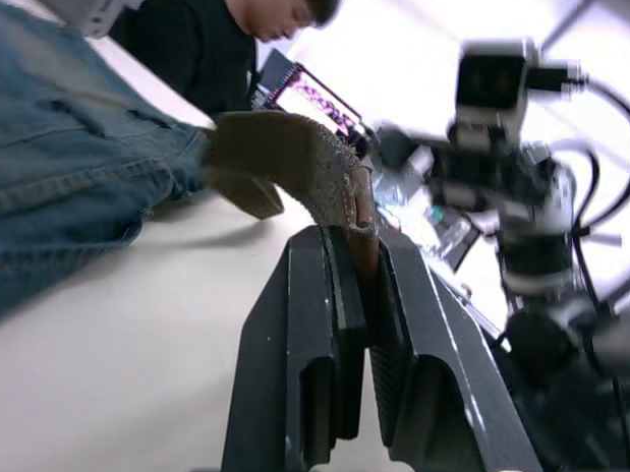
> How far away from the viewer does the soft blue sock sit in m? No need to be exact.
soft blue sock not visible
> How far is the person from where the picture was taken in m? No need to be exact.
0.90 metres
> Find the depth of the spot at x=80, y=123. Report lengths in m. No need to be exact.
0.29 metres
